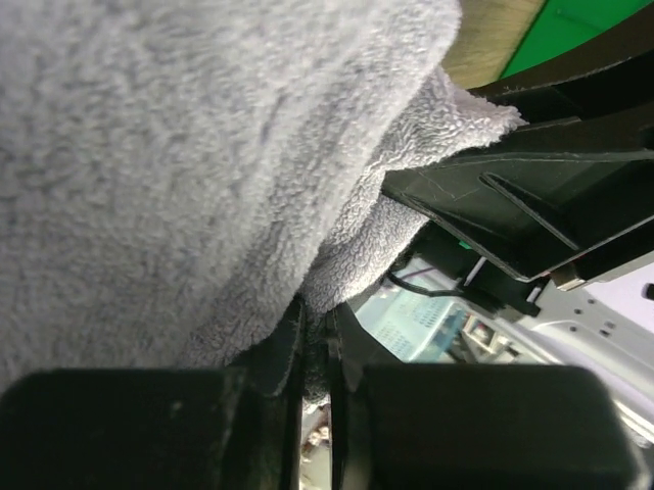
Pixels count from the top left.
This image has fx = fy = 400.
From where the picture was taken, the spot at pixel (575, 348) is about 407 mm away.
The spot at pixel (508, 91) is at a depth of 135 mm.
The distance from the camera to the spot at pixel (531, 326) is 413 mm.
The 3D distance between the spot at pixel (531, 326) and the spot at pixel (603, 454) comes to 433 mm.
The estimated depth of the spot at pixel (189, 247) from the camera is 73 mm.
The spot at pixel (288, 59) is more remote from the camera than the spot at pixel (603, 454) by 38 mm.
